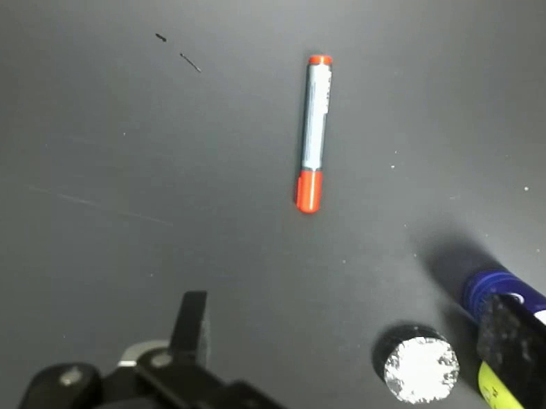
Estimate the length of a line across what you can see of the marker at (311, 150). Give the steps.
True span ≈ 13.3 cm
Edge pixels: (306, 212), (321, 55)
Span in the image = √((321 − 306)² + (212 − 55)²) = 158 px
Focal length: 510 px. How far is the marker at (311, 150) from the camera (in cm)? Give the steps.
Distance from the camera = focal length × true span / span in the image = 510 × 13.3 / 158 = 42.9 cm
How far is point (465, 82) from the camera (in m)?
0.434
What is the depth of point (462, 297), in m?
0.491
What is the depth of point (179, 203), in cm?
47.1
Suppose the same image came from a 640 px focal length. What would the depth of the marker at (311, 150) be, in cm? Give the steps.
Distance from the camera = focal length × true span / span in the image = 640 × 13.3 / 158 = 53.9 cm
